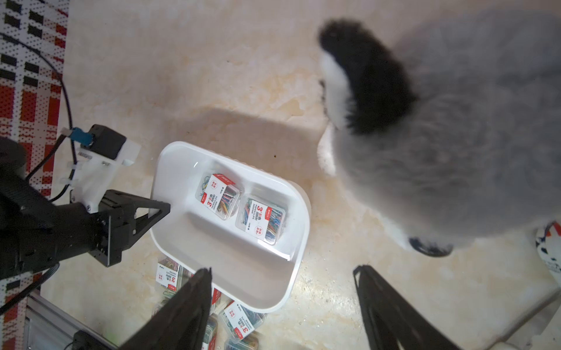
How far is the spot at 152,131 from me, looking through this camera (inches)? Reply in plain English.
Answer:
The distance from the camera to the spot at 152,131 is 15.7 inches.
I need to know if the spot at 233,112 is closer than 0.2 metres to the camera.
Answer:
no
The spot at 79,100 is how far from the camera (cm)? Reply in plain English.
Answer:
The range from the camera to the spot at 79,100 is 47.2 centimetres.
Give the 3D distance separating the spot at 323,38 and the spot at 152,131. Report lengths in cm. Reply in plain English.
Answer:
The spot at 323,38 and the spot at 152,131 are 43.1 centimetres apart.
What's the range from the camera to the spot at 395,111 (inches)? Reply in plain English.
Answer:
Along the camera's viewing axis, the spot at 395,111 is 2.9 inches out.
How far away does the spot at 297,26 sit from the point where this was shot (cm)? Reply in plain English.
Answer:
In this image, the depth of the spot at 297,26 is roughly 30.5 centimetres.
